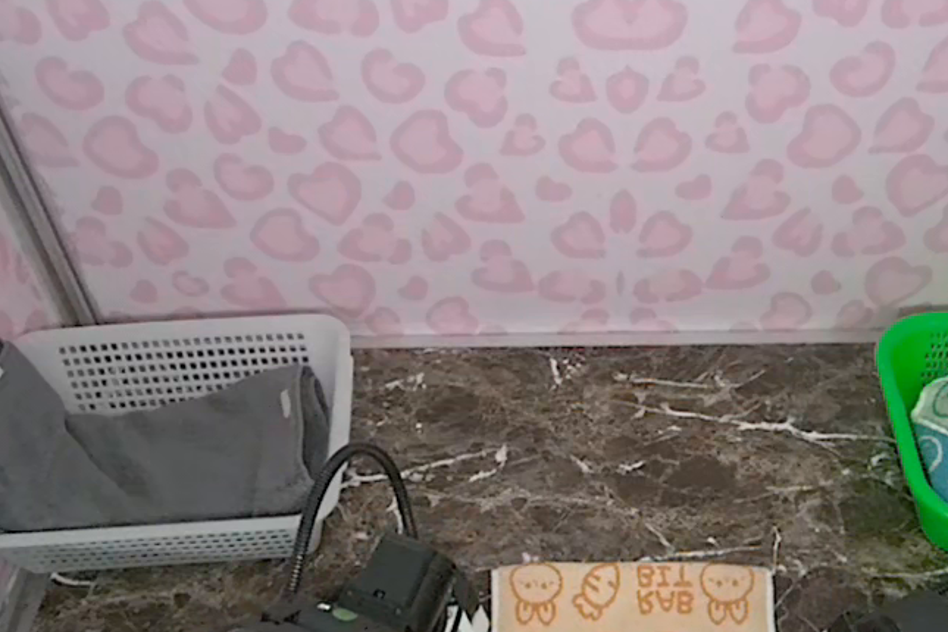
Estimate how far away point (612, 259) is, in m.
1.18
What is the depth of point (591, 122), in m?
1.06
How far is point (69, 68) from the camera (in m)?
1.01
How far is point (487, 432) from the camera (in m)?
1.16
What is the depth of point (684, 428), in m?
1.16
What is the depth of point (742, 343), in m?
1.24
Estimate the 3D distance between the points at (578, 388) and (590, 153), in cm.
25.1
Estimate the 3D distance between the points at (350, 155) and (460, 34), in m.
0.17
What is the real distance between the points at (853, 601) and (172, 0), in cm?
81.4
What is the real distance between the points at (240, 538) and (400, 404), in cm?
25.7
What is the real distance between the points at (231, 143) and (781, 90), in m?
0.53
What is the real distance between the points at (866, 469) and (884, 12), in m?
0.43
